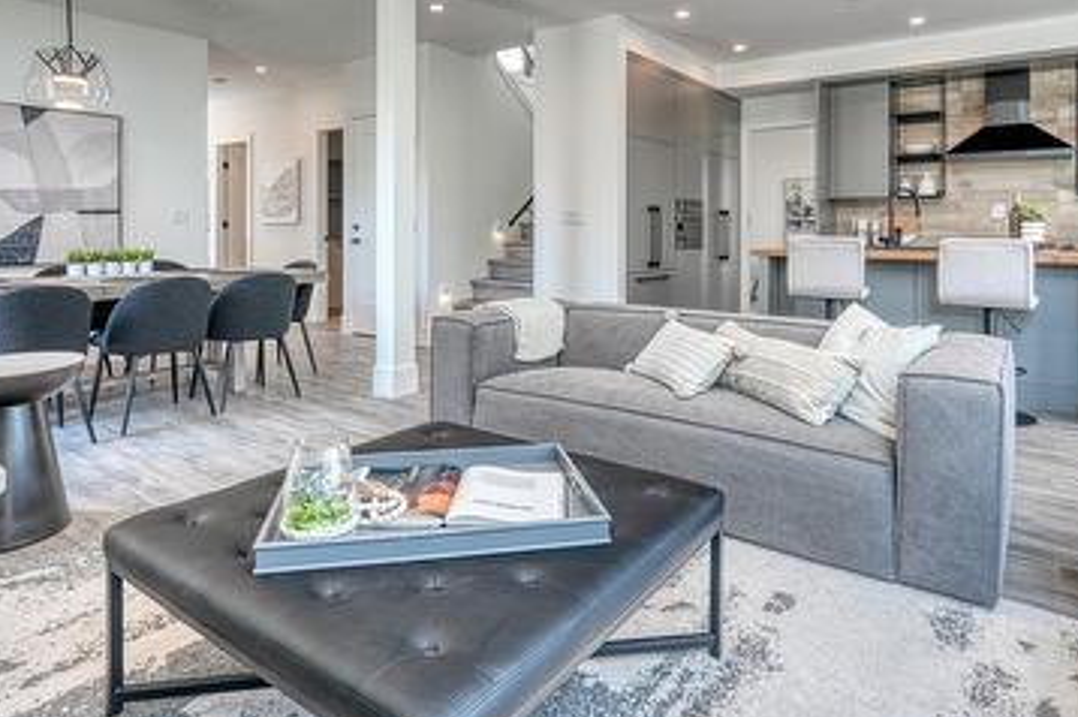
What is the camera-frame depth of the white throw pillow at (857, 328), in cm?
260.4
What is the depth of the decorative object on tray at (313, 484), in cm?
144.9
